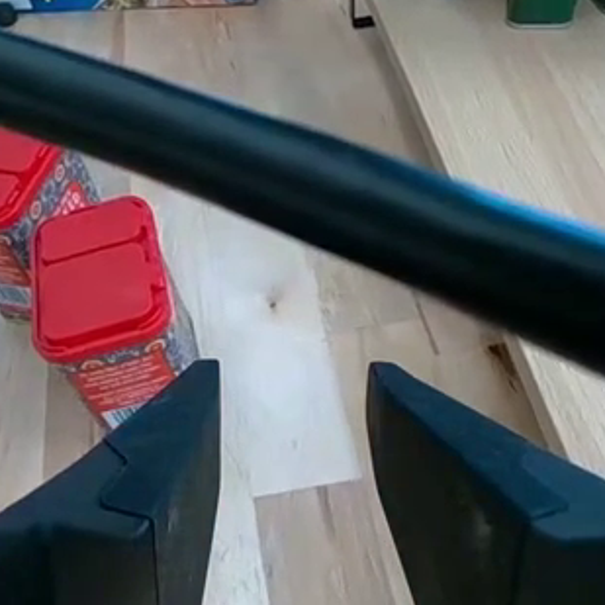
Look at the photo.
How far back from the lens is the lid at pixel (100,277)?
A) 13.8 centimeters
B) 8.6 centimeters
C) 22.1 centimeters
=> C) 22.1 centimeters
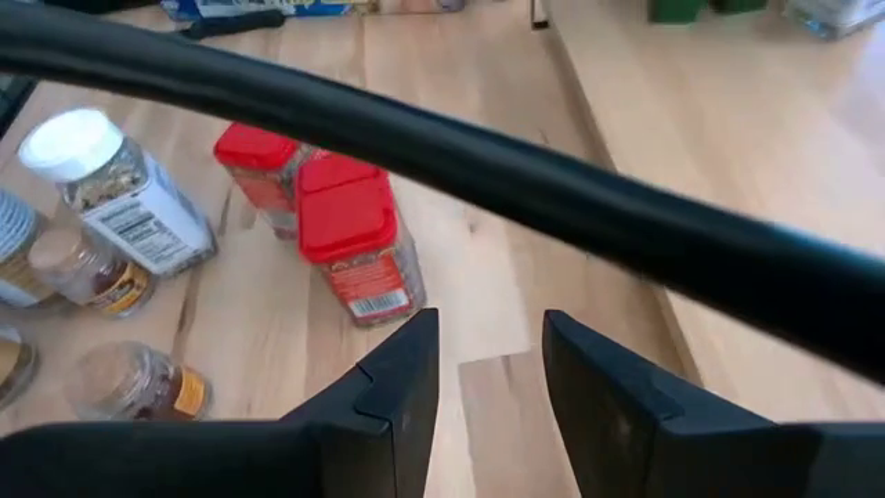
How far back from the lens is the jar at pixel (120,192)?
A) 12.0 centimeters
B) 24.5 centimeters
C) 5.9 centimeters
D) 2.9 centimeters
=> B) 24.5 centimeters
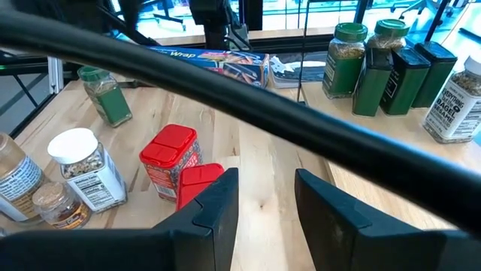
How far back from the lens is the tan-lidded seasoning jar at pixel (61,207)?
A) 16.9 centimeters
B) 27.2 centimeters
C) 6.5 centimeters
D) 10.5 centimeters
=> B) 27.2 centimeters
